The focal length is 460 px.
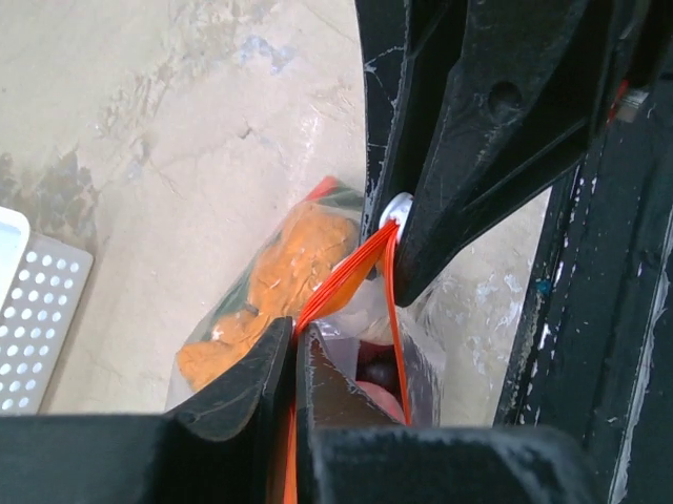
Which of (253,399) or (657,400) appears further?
(657,400)

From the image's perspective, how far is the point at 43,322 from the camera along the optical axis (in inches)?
14.29

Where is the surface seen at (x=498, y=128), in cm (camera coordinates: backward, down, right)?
(-10.5, -2.8, 3.7)

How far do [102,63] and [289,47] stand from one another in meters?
0.204

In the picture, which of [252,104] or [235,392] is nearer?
[235,392]

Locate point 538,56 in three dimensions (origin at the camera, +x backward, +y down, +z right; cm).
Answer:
(-9.0, -3.8, 3.9)

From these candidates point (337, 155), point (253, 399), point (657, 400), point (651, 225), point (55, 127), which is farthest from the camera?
point (55, 127)

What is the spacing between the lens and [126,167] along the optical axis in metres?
0.423

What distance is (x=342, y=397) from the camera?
0.083 m

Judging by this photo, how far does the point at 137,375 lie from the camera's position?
0.374 m

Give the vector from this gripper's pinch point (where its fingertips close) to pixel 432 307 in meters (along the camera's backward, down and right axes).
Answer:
(-0.192, 0.016, 0.084)

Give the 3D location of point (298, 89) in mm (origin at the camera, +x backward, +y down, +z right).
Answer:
(-402, -144, -34)

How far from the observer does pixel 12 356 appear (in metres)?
0.340

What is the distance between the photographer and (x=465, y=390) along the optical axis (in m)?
0.323

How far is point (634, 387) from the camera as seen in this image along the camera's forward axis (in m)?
0.296

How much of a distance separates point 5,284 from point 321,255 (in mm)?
252

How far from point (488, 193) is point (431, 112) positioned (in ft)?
0.095

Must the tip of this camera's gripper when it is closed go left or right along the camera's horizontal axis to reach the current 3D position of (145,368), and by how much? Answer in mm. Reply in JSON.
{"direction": "left", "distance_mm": 148}

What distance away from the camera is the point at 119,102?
0.441 meters

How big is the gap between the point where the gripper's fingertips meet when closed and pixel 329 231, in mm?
100

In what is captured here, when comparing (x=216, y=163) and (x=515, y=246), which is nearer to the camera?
(x=515, y=246)

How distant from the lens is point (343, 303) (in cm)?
14.3

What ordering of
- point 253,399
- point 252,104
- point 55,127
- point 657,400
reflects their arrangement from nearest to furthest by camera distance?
point 253,399 → point 657,400 → point 252,104 → point 55,127

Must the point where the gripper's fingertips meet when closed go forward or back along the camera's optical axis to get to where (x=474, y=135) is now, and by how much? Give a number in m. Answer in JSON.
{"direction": "back", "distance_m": 0.037}

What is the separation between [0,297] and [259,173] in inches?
8.59

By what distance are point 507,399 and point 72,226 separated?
0.405m

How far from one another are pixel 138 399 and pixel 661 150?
0.440 metres
